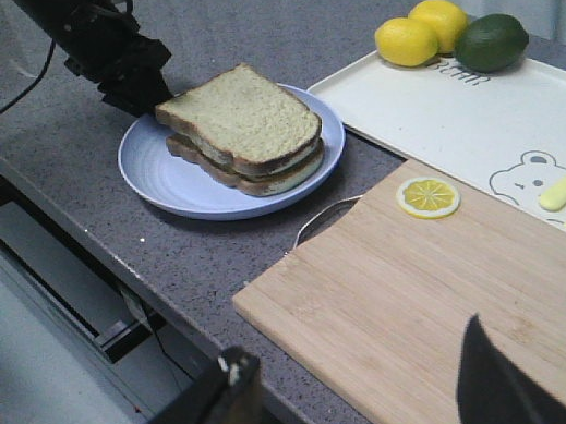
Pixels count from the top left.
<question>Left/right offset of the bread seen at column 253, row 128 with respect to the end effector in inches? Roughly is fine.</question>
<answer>4 in to the left, more or less.</answer>
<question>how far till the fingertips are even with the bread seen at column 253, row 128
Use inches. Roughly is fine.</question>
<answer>Roughly 17 in.</answer>
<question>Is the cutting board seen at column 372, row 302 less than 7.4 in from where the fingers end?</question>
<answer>No</answer>
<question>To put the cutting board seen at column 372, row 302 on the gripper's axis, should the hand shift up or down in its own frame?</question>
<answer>Move down.</answer>
